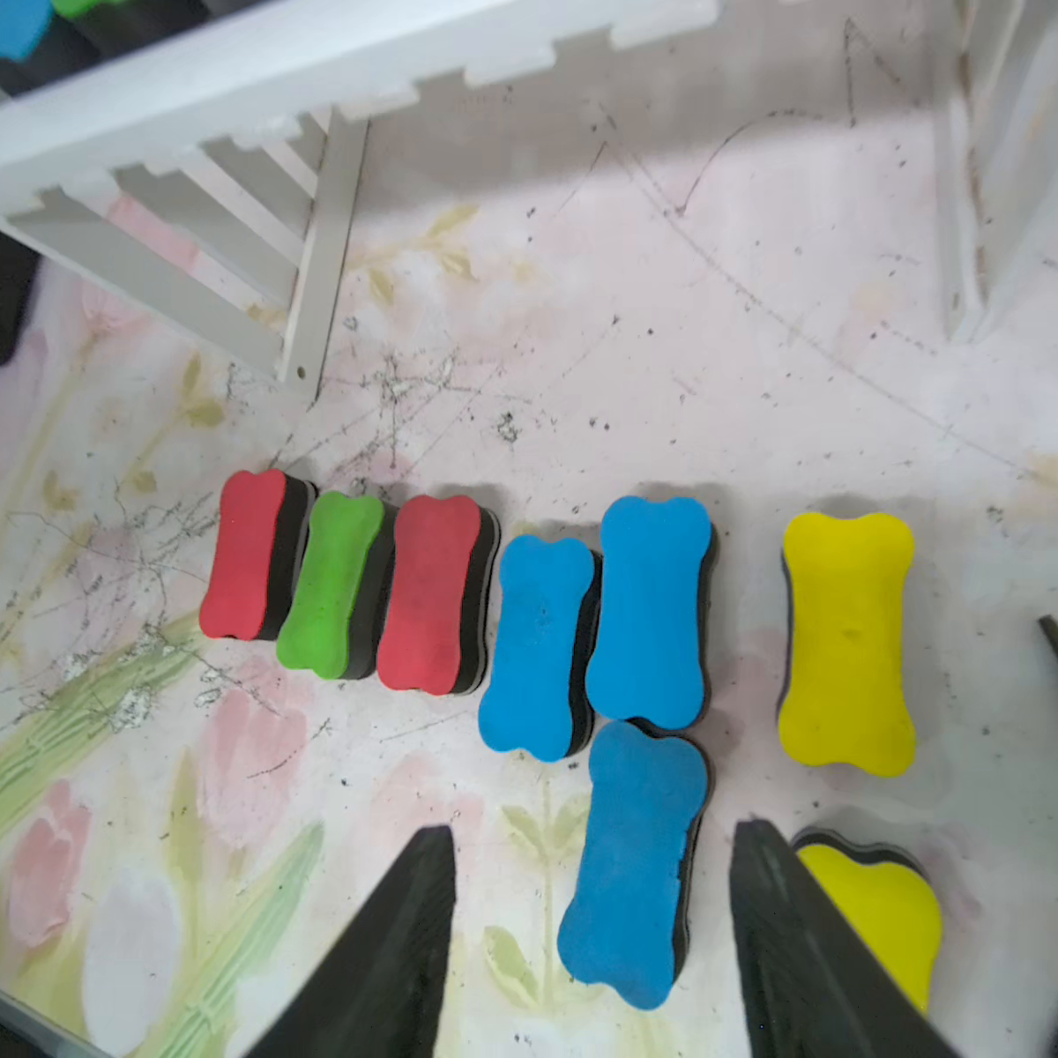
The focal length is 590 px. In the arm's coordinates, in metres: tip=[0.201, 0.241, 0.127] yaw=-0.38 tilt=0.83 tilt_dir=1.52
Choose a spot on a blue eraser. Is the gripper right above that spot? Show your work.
Blue eraser: at (644, 681)
Going straight down, the gripper lands at: (690, 793)
Error right in the image: about -0.014 m
Error up in the image: about 0.031 m
Image right, in the arm's axes = (cos(yaw), sin(yaw)) = (cos(-0.38), sin(-0.38)) = (0.929, -0.371)
Image up, in the arm's axes = (-sin(yaw), cos(yaw)) = (0.371, 0.929)
Move = error right * image right + error up * image up = -0.014 * (0.929, -0.371) + 0.031 * (0.371, 0.929) = (-0.002, 0.034) m
Goal = tip + move = (0.201, 0.241) + (-0.002, 0.034) = (0.199, 0.275) m
Length of the move = sqrt((-0.002)^2 + 0.034^2) = 0.034 m
Lined up (within 0.02 m)? 0.034 >= 0.02, so no
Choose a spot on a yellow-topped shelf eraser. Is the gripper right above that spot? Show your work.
Yellow-topped shelf eraser: at (845, 721)
Going straight down, the gripper lands at: (690, 793)
Error right in the image: about 0.046 m
Error up in the image: about 0.020 m
Image right, in the arm's axes = (cos(yaw), sin(yaw)) = (cos(-0.38), sin(-0.38)) = (0.929, -0.371)
Image up, in the arm's axes = (-sin(yaw), cos(yaw)) = (0.371, 0.929)
Move = error right * image right + error up * image up = 0.046 * (0.929, -0.371) + 0.020 * (0.371, 0.929) = (0.050, 0.002) m
Goal = tip + move = (0.201, 0.241) + (0.050, 0.002) = (0.251, 0.243) m
Length of the move = sqrt(0.050^2 + 0.002^2) = 0.050 m
Lined up (within 0.02 m)? 0.050 >= 0.02, so no
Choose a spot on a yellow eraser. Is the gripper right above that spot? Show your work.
Yellow eraser: at (874, 883)
Going straight down, the gripper lands at: (690, 793)
Error right in the image: about 0.049 m
Error up in the image: about -0.019 m
Image right, in the arm's axes = (cos(yaw), sin(yaw)) = (cos(-0.38), sin(-0.38)) = (0.929, -0.371)
Image up, in the arm's axes = (-sin(yaw), cos(yaw)) = (0.371, 0.929)
Move = error right * image right + error up * image up = 0.049 * (0.929, -0.371) + (-0.019) * (0.371, 0.929) = (0.038, -0.036) m
Goal = tip + move = (0.201, 0.241) + (0.038, -0.036) = (0.239, 0.205) m
Length of the move = sqrt(0.038^2 + (-0.036)^2) = 0.052 m
Lined up (within 0.02 m)? 0.052 >= 0.02, so no
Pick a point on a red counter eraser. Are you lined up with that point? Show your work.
Red counter eraser: at (263, 501)
Going straight down, the gripper lands at: (690, 793)
Error right in the image: about -0.186 m
Error up in the image: about 0.104 m
Image right, in the arm's axes = (cos(yaw), sin(yaw)) = (cos(-0.38), sin(-0.38)) = (0.929, -0.371)
Image up, in the arm's axes = (-sin(yaw), cos(yaw)) = (0.371, 0.929)
Move = error right * image right + error up * image up = -0.186 * (0.929, -0.371) + 0.104 * (0.371, 0.929) = (-0.134, 0.166) m
Goal = tip + move = (0.201, 0.241) + (-0.134, 0.166) = (0.067, 0.407) m
Length of the move = sqrt((-0.134)^2 + 0.166^2) = 0.213 m
Lined up (within 0.02 m)? 0.213 >= 0.02, so no
